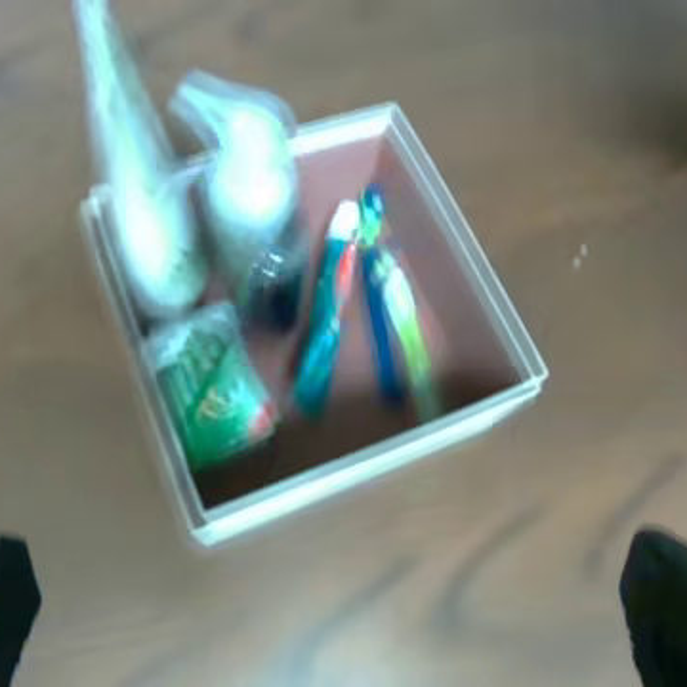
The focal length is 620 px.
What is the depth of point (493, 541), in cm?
38.2
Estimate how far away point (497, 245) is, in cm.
46.0
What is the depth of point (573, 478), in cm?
40.0
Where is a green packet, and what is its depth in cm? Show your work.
Location: (208, 382)
Opposite edges: (183, 318), (238, 451)
Size in the image = √((238 - 183)² + (451 - 318)²) = 144 px
Real size ≈ 8.9 cm
Distance from the camera = focal length · real size / size in the image = 620 · 8.9 / 144 = 38.3 cm
